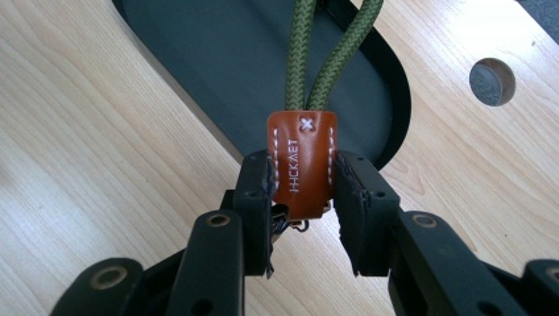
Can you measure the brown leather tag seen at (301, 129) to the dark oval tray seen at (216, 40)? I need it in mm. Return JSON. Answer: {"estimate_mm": 201}
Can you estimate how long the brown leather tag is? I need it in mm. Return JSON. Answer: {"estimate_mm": 36}
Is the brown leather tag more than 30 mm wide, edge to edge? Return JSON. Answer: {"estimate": false}
